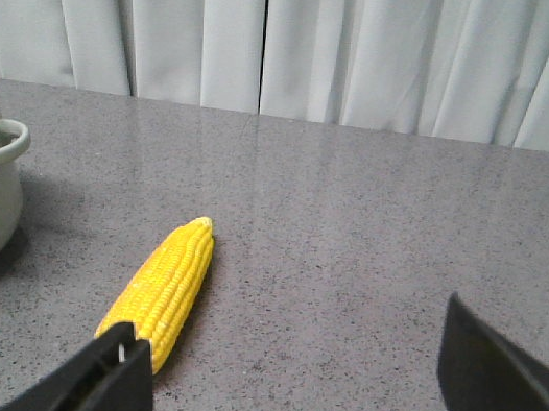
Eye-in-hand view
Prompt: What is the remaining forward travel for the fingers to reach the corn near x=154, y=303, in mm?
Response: 214

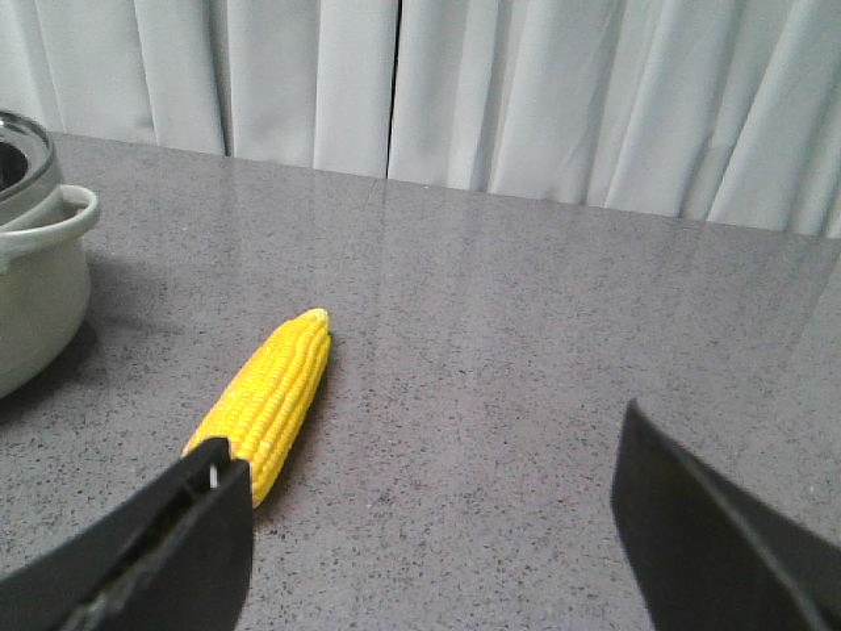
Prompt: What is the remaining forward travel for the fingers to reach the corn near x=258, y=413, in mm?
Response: 216

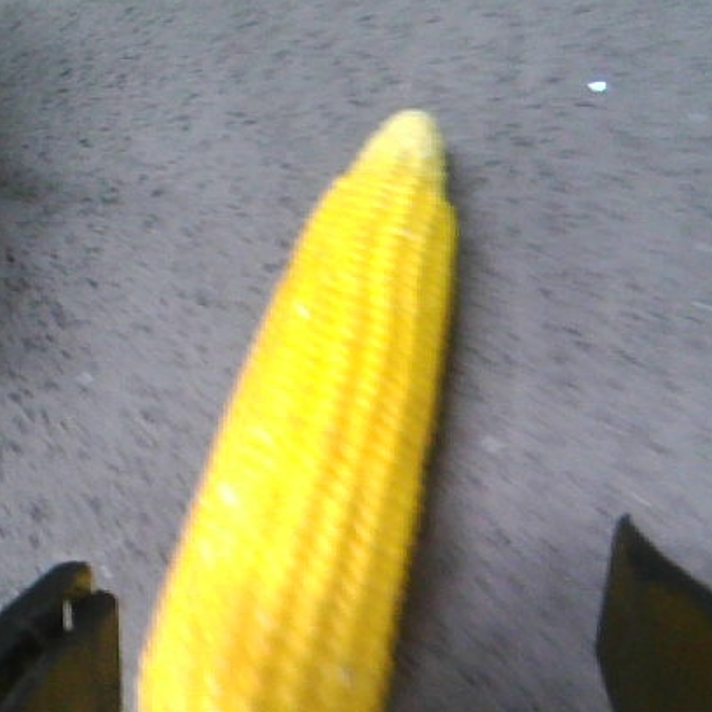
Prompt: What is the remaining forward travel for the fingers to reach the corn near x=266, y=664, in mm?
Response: 42

